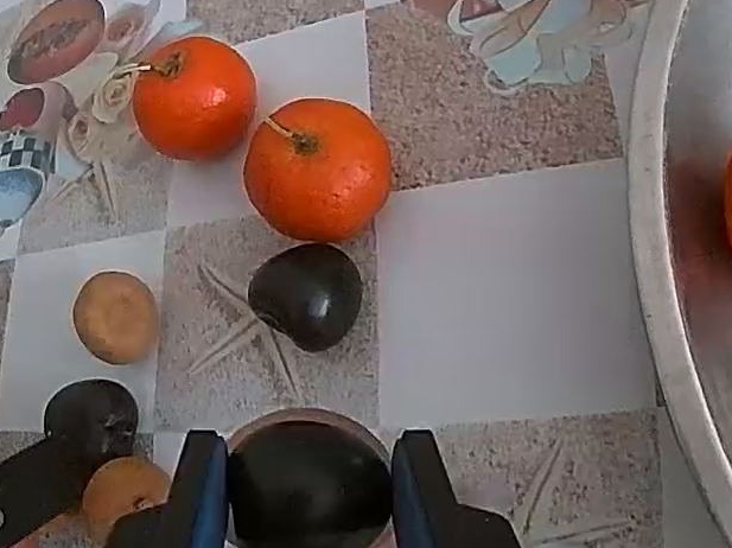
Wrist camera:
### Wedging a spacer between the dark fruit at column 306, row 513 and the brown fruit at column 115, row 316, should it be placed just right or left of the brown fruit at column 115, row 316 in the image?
right

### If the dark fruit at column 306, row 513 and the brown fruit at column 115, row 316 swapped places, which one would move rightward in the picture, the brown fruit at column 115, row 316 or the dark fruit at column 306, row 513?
the brown fruit

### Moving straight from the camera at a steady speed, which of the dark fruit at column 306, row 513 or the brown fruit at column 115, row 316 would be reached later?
the brown fruit

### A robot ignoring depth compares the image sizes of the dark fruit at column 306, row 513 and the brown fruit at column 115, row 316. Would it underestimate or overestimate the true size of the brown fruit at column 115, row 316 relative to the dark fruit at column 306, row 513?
underestimate

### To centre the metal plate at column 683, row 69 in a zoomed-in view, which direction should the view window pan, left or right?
right

